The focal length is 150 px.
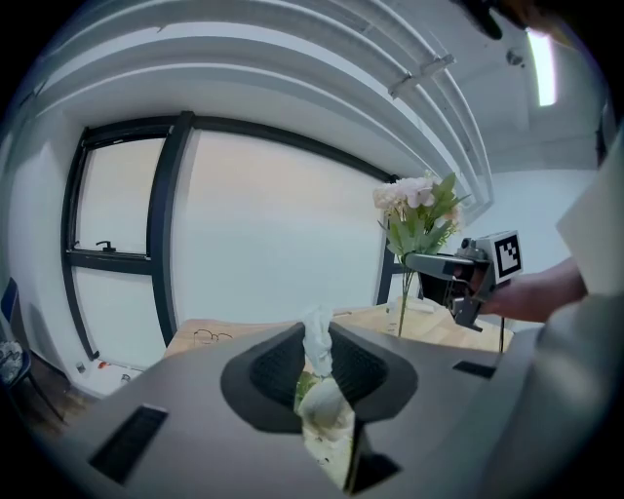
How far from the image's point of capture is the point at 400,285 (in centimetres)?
146.7

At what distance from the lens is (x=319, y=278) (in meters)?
1.08

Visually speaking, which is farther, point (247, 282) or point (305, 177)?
point (305, 177)

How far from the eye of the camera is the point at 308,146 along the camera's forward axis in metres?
0.92

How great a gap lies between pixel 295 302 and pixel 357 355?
1018mm

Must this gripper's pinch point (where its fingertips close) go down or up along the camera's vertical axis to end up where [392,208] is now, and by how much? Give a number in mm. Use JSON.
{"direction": "up", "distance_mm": 122}

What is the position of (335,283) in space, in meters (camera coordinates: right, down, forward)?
(0.194, 0.275, 1.147)

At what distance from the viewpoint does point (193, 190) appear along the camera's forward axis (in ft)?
2.28

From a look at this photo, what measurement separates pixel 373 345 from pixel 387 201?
8.95 inches

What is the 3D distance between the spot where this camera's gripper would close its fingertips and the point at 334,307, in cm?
116.0

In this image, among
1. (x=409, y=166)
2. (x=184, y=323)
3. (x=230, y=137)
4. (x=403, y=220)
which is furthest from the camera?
(x=409, y=166)

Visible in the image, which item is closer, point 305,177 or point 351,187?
point 305,177

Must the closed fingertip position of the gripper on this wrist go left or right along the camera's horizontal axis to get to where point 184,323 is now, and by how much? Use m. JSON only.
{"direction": "left", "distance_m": 0.525}

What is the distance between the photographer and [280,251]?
0.94m

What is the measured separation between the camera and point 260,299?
0.91 m

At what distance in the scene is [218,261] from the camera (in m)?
0.79

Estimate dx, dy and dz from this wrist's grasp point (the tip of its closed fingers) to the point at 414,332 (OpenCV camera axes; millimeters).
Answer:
(447, 318, 408)

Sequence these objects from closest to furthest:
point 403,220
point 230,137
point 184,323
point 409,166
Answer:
point 403,220
point 184,323
point 230,137
point 409,166

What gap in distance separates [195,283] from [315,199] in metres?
0.96

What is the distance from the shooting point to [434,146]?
91.7 centimetres

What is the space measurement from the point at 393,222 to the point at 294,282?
864 millimetres

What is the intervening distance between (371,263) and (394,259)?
0.756ft

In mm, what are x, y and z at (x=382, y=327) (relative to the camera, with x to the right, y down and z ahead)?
(320, 357, 578)

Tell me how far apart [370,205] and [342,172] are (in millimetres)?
392

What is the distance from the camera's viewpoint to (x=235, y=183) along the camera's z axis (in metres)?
0.79

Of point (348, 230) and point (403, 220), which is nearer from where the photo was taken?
point (403, 220)

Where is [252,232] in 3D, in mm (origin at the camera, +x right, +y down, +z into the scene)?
(-365, -101, 861)
